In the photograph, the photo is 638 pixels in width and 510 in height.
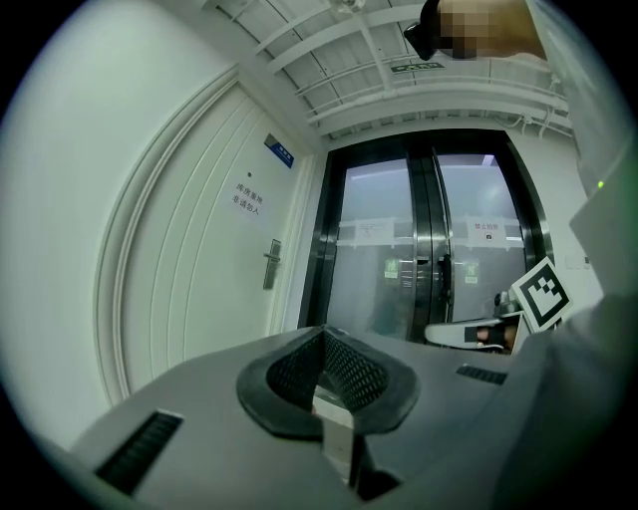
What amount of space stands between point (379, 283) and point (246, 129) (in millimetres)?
1378

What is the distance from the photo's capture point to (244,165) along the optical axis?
0.761 metres

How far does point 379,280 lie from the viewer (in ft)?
3.510

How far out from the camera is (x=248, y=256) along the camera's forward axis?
2.758 feet

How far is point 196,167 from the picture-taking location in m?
0.542

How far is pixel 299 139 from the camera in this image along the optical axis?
1.085 meters

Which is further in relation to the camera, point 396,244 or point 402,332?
point 396,244

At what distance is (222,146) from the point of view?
2.064 ft

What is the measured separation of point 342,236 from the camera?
1318 millimetres

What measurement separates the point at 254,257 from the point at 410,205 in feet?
3.946

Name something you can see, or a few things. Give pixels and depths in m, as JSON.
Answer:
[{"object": "lock", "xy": [271, 263], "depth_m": 0.981}]

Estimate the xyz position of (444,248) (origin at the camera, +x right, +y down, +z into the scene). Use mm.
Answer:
(842, -39, 860)

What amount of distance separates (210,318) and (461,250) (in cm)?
157.0

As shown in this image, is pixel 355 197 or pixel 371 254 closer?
pixel 371 254

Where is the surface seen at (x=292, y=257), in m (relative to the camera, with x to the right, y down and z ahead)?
(-0.204, 0.024, 1.084)

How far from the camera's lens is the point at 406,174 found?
1.134m

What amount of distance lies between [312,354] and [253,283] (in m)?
0.888

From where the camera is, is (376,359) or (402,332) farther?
(402,332)
